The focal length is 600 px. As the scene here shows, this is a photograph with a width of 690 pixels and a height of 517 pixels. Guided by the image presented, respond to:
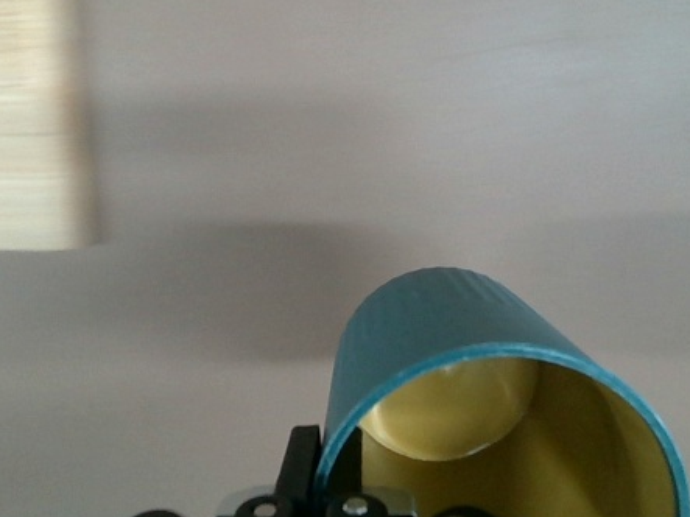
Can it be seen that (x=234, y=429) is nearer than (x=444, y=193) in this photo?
No

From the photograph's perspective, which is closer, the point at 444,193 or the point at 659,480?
the point at 659,480

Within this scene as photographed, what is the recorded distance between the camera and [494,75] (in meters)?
0.32

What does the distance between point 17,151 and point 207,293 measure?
128mm

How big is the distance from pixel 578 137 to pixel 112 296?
0.28 metres

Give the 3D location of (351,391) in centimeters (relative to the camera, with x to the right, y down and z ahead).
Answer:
(0.2, 3.2, 14.5)

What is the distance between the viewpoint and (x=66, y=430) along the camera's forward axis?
385 millimetres

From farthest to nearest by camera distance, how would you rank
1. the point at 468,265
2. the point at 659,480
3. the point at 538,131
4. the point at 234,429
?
the point at 234,429 → the point at 468,265 → the point at 538,131 → the point at 659,480

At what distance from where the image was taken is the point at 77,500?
1.306 ft

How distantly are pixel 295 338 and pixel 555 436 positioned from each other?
0.621 ft

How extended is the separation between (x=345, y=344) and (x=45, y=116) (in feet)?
0.77

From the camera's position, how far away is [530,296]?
1.135 feet

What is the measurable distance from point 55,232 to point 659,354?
1.169 feet

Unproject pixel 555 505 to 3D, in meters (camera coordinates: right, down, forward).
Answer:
(0.065, 0.076, 0.186)

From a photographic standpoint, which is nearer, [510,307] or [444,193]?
[510,307]

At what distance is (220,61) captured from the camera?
0.32 meters

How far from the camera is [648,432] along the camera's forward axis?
14.2 centimetres

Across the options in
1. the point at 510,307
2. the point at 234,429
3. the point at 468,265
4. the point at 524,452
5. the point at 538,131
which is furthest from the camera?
the point at 234,429

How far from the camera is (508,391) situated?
0.22 metres

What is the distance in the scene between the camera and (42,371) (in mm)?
375

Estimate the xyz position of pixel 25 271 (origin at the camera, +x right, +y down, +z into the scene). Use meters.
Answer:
(-0.187, 0.008, 0.358)

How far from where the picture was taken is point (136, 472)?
0.39m

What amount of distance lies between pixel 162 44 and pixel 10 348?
206 millimetres
